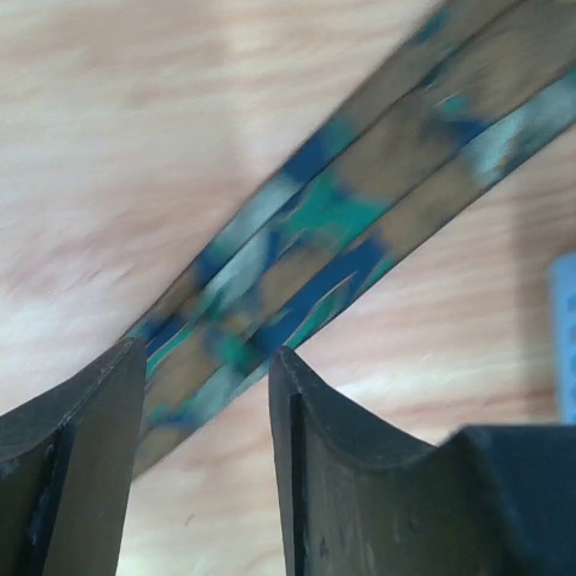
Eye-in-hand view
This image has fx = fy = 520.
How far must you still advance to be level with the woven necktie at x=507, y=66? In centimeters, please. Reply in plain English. To be level with the woven necktie at x=507, y=66, the gripper must still advance 12.7 centimeters.
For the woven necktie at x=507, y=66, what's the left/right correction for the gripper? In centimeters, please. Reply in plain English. The left-right offset of the woven necktie at x=507, y=66 with respect to the end effector is 12.3 centimeters right.
